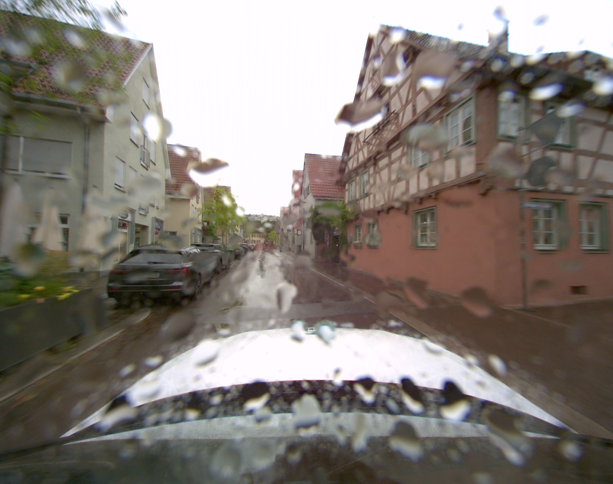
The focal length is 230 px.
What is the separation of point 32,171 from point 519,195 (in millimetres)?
15538

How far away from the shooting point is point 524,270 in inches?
212

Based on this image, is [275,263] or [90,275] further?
[275,263]

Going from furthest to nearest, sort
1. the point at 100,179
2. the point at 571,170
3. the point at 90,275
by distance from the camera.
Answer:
1. the point at 100,179
2. the point at 571,170
3. the point at 90,275

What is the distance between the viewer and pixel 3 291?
9.63ft

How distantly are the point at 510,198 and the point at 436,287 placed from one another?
296 centimetres

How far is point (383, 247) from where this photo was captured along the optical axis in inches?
388

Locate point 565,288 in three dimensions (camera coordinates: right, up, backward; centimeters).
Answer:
(628, -117, -565)

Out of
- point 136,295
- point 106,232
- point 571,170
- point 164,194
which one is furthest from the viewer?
point 164,194

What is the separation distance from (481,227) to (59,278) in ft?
26.9

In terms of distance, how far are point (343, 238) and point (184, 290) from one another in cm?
1045

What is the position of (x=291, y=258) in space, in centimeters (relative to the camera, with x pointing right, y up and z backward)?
(-195, -178, -2307)

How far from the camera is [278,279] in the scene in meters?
9.61

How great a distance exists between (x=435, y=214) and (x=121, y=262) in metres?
8.30

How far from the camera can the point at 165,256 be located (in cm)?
537

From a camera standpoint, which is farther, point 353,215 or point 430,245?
point 353,215

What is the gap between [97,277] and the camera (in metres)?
4.87

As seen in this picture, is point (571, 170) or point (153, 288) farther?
point (571, 170)

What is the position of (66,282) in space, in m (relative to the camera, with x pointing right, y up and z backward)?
(-3.64, -0.62, -3.41)

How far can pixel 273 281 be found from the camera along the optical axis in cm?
893

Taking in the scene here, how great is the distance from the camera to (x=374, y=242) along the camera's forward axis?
34.2 ft

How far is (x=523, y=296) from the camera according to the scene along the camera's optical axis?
535 centimetres

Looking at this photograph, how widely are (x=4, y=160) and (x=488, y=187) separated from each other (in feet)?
28.5
